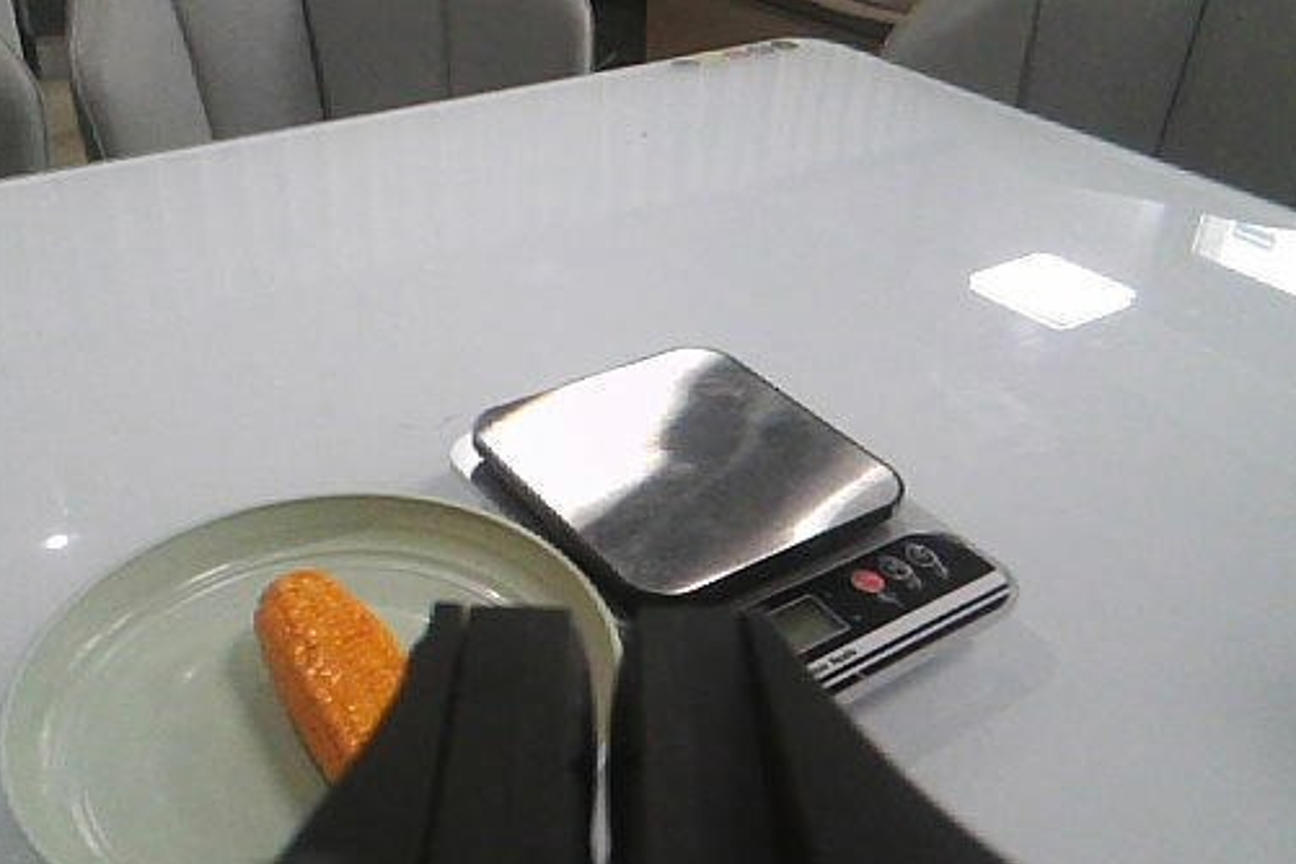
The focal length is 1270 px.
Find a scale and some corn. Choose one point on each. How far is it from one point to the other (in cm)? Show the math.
Scale: pixel (671, 469), depth ≈ 50.5 cm
Corn: pixel (332, 655), depth ≈ 40.2 cm
Difference across the image ≈ 12.4 cm
Depth difference = 50.5 - 40.2 = 10.3 cm
Straight-line distance = sqrt(difference across the image^2 + depth difference^2) = sqrt(12.4^2 + 10.3^2) = 16.1 cm
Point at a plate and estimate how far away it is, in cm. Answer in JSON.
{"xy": [159, 777], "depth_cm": 40.1}
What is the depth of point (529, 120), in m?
0.955
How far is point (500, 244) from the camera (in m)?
0.770
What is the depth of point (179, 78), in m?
1.114
